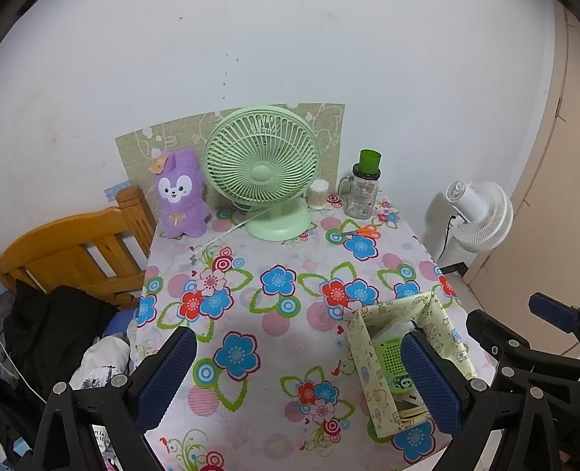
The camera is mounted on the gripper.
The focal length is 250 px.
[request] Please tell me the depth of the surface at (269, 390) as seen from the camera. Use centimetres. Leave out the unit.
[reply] 34.7
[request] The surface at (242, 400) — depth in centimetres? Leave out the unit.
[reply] 33.2
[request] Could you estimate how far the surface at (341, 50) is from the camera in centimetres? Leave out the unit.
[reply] 46.9
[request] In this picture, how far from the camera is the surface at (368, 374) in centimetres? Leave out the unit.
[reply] 30.3
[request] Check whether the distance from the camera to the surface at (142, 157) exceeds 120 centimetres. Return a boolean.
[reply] false
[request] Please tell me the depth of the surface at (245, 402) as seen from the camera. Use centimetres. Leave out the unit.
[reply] 32.9
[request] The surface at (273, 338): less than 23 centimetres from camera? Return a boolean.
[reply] false
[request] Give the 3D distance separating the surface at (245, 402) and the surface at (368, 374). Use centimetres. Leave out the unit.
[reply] 20.4
